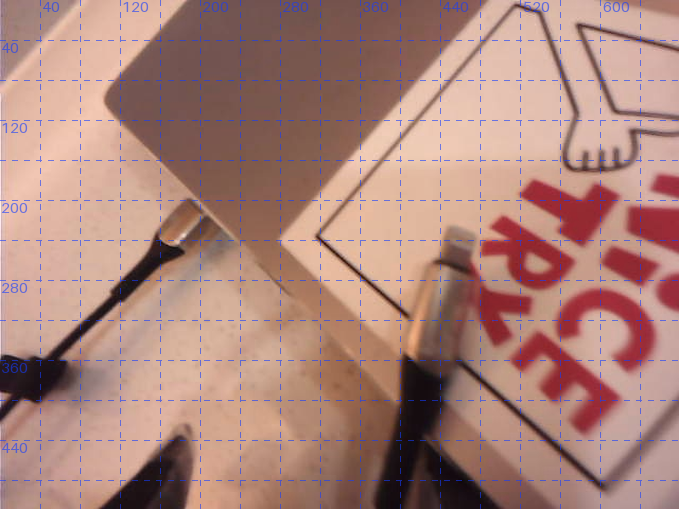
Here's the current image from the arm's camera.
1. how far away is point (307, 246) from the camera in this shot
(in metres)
0.124
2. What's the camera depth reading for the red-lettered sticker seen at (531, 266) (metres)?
0.097
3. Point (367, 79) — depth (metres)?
0.141
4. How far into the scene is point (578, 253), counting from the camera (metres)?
0.095
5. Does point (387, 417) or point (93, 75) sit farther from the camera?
point (93, 75)
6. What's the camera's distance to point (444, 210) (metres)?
0.111
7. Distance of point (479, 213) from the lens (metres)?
0.107
